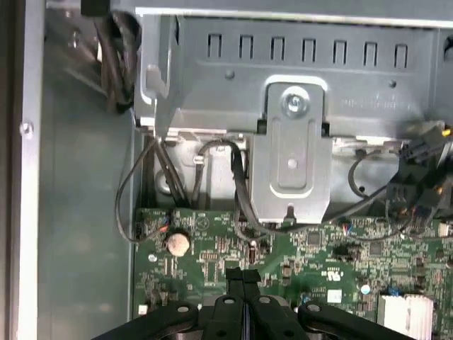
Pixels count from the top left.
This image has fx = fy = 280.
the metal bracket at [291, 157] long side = 7.5 cm
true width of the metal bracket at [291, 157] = 4.9 cm
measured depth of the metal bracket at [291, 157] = 17.2 cm
